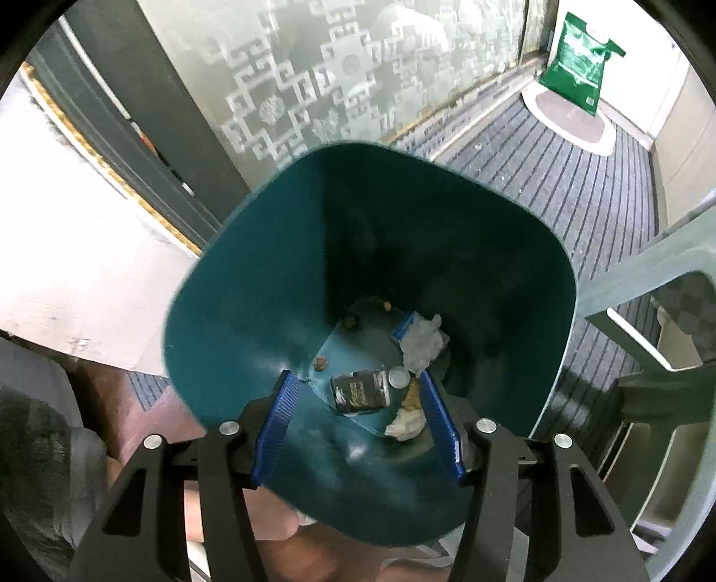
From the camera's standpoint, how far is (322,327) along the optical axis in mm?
398

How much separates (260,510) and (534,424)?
362 millimetres

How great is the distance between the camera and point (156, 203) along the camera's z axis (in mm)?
161

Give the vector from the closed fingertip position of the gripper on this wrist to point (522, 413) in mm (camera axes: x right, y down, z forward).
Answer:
(96, 29, 3)

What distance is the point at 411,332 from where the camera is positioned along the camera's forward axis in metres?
0.39

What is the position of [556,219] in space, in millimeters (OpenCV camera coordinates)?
(420, -176, 450)

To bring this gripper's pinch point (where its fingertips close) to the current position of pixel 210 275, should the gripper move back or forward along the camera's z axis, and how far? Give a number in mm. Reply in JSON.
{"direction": "forward", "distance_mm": 45}

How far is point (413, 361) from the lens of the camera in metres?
0.37

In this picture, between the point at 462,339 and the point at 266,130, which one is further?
the point at 462,339

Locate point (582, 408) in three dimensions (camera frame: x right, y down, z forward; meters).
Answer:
(0.394, 0.186, 0.330)

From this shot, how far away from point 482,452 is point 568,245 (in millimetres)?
555

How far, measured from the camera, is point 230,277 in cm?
19.4

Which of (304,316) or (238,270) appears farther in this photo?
(304,316)

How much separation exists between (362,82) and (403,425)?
0.44 meters

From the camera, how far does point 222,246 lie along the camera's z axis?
0.567 ft

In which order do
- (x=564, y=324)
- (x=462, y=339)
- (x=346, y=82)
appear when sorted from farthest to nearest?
(x=462, y=339)
(x=346, y=82)
(x=564, y=324)

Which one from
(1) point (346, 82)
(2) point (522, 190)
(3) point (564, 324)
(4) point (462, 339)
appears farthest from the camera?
(2) point (522, 190)

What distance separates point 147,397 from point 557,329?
3.004 ft

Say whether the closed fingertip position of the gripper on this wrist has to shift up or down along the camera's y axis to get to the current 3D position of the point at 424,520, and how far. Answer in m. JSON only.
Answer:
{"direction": "down", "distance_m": 0.084}

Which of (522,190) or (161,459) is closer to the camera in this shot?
(161,459)

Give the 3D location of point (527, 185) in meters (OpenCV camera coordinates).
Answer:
(0.378, -0.260, 0.484)

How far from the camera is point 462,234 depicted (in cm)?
20.7

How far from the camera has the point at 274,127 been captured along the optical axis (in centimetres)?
22.0

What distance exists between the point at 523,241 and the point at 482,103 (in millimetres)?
569

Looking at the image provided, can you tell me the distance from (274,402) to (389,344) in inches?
12.72

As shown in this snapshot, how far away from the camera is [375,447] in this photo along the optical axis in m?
0.34

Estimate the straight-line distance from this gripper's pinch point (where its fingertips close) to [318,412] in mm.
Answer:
259
